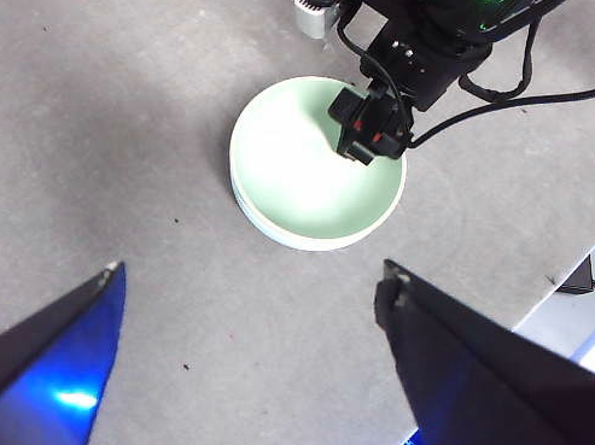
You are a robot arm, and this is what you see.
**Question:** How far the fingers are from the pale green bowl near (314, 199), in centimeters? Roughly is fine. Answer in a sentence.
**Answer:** From the end effector fingertips to the pale green bowl near (314, 199) it is 34 centimeters.

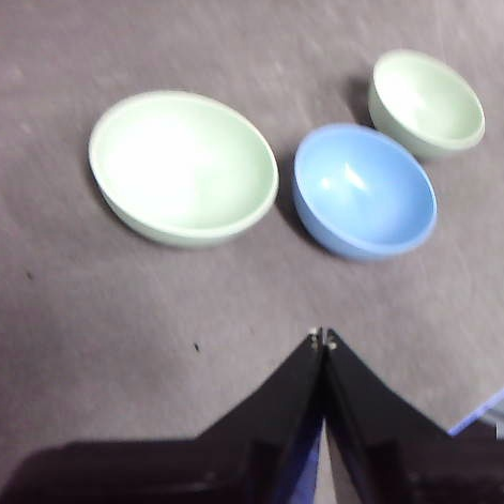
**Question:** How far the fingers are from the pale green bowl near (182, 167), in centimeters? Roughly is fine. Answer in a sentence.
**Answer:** From the end effector fingertips to the pale green bowl near (182, 167) it is 34 centimeters.

